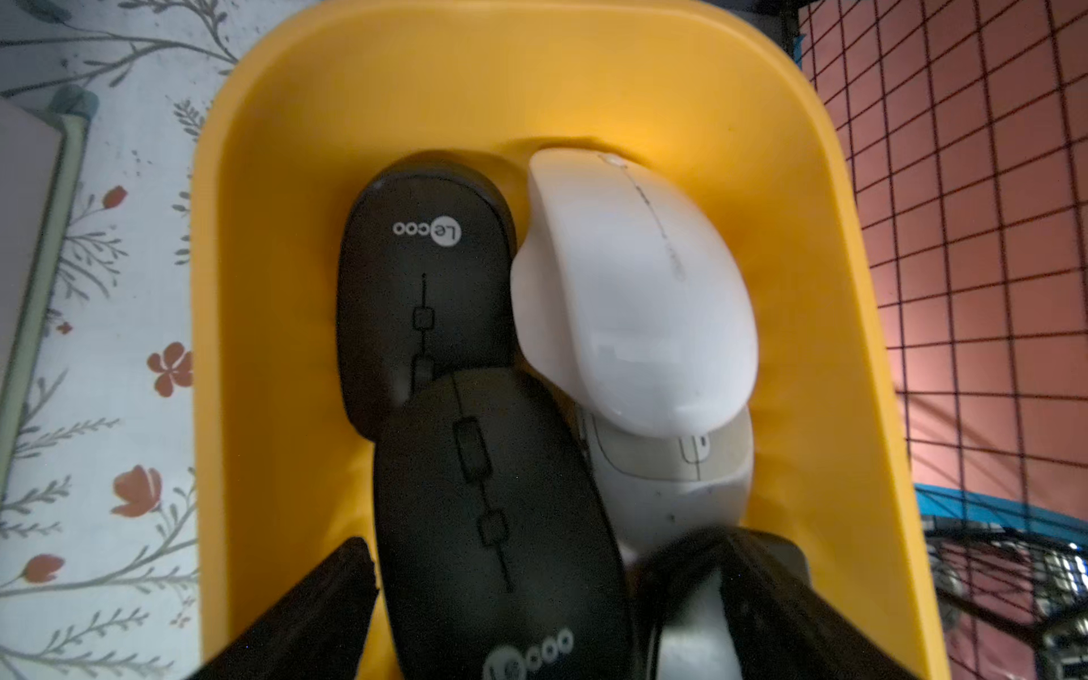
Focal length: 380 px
Q1. Picture a shutter sliding up over the image from the bottom. Which gets covered first: the white mouse seen at (632, 305) or the black mouse seen at (500, 562)? Return JSON.
A1. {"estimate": "the black mouse"}

Q2. Turn the image upside down: which of the white mouse seen at (632, 305) or the black mouse seen at (500, 562) would now appear higher? Return JSON.
A2. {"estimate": "the black mouse"}

